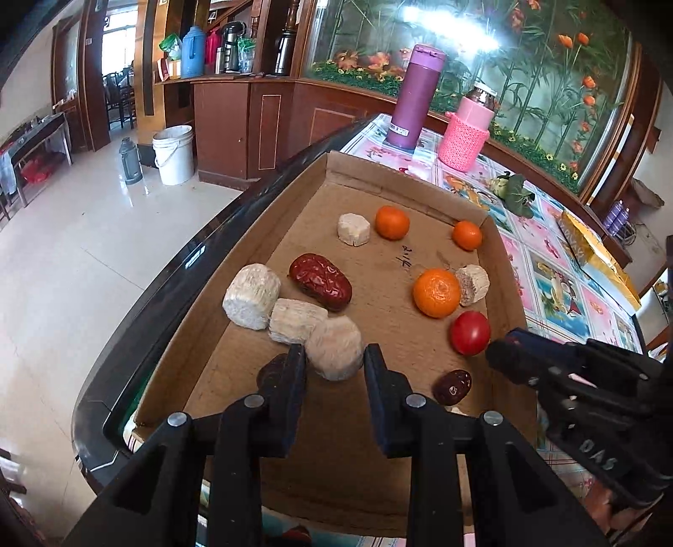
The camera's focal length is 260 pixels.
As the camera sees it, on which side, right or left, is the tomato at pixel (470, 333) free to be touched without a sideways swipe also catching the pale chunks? right
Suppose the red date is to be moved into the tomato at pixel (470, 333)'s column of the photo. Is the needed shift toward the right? yes
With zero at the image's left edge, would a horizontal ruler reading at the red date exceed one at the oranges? no
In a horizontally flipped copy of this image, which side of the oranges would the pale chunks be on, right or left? right
